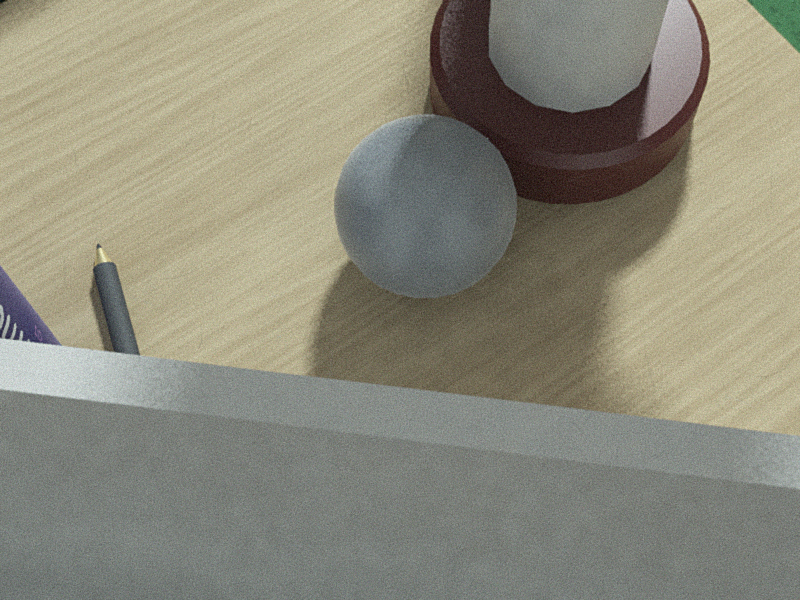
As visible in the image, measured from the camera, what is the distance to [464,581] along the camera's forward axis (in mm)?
313

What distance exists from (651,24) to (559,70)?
0.035m

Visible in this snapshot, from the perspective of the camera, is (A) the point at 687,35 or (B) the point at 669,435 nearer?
(B) the point at 669,435

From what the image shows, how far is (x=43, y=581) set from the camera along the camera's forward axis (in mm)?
414

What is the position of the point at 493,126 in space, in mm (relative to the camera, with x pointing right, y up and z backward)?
(35, 65, -447)

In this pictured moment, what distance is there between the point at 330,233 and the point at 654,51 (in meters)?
0.144

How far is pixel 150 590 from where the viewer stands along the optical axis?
0.403m

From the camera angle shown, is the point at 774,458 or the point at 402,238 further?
the point at 402,238

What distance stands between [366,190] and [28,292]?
14.7 cm

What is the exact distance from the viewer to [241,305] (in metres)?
0.458

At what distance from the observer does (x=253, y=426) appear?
211 millimetres

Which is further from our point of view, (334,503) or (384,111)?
(384,111)

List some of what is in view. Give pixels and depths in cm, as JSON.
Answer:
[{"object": "ball", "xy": [425, 206], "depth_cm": 40.2}]

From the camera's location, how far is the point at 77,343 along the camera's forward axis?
0.454 metres

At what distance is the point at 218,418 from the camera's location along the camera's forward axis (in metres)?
0.209

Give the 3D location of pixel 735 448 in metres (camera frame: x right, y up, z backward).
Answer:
(0.057, -0.025, -0.203)

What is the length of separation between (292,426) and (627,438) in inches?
2.28

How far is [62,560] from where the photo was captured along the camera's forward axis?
372 mm
